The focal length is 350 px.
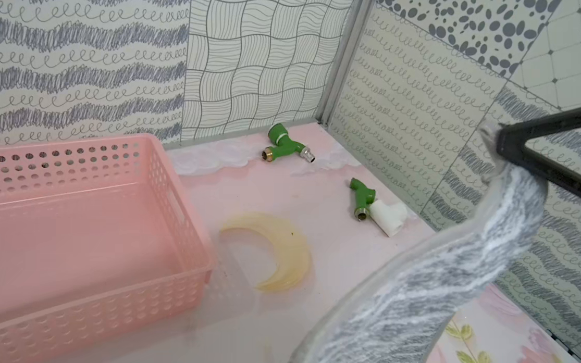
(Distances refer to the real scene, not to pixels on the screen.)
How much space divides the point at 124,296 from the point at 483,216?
1.091 ft

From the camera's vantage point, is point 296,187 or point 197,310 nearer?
point 197,310

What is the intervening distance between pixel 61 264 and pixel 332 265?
1.227 feet

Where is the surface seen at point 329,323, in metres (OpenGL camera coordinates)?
(0.012, -0.041, -0.102)

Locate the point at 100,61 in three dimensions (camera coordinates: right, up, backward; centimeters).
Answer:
(-27.3, 15.7, -52.0)

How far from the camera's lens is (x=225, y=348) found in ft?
1.32

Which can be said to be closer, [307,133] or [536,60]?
[536,60]

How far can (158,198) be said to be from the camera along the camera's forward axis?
52.8cm

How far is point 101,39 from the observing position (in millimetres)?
504

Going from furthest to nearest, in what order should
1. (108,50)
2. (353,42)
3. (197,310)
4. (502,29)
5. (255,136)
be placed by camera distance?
1. (353,42)
2. (255,136)
3. (502,29)
4. (108,50)
5. (197,310)

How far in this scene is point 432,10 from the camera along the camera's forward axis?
694 mm

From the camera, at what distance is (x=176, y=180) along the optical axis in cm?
47.6

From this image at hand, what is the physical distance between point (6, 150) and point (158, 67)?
9.56 inches

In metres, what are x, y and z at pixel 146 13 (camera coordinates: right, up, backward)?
(-0.206, 0.220, -0.525)

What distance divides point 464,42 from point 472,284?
2.021 ft

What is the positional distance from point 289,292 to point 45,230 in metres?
0.34

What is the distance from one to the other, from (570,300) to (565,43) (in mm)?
388

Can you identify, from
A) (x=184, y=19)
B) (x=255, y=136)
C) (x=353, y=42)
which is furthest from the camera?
(x=353, y=42)

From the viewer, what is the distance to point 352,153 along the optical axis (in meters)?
0.90

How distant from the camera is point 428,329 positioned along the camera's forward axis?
14.1 cm

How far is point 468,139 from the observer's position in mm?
678

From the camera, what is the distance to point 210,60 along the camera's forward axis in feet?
2.09
